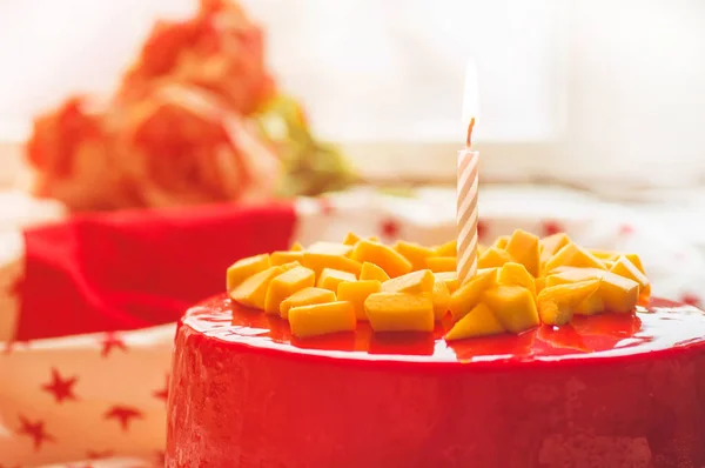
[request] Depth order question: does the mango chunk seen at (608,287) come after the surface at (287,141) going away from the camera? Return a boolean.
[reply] False
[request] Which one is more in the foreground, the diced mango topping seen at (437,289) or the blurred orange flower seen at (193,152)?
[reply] The diced mango topping
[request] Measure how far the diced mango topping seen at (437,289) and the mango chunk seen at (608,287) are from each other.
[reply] Approximately 4.4 centimetres
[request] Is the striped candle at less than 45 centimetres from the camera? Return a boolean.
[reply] True
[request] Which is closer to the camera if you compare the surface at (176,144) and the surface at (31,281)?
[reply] The surface at (31,281)
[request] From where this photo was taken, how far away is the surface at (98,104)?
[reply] Approximately 70.6 centimetres
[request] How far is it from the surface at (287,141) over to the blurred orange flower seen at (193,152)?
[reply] Approximately 7.6 centimetres
